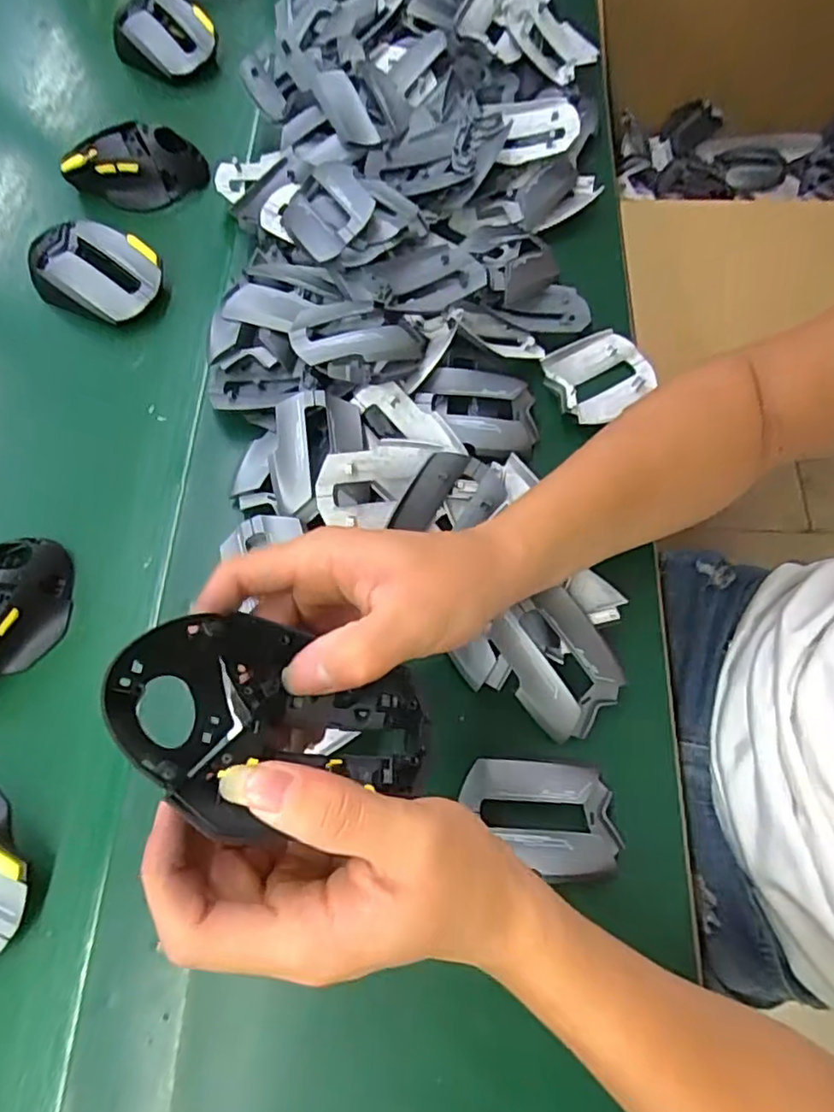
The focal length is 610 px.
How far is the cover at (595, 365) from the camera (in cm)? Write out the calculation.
Edges: (561, 409), (649, 362)
True size ≈ 6.9 cm
Size in the image = sqrt((649 - 561)^2 + (409 - 362)^2) = 100 px
Depth = focal length * true size / size in the image = 610 * 6.9 / 100 = 42.1 cm
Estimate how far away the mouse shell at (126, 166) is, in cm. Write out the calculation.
Edges: (59, 167), (210, 167)
True size ≈ 12.4 cm
Size in the image = 210 - 59 = 151 px
Depth = focal length * true size / size in the image = 610 * 12.4 / 151 = 50.1 cm
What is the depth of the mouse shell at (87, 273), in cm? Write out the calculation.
Edges: (29, 273), (163, 273)
True size ≈ 10.0 cm
Size in the image = 163 - 29 = 134 px
Depth = focal length * true size / size in the image = 610 * 10.0 / 134 = 45.5 cm
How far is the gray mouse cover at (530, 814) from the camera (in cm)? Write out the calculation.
Edges: (459, 800), (611, 800)
True size ≈ 7.9 cm
Size in the image = 611 - 459 = 152 px
Depth = focal length * true size / size in the image = 610 * 7.9 / 152 = 31.7 cm
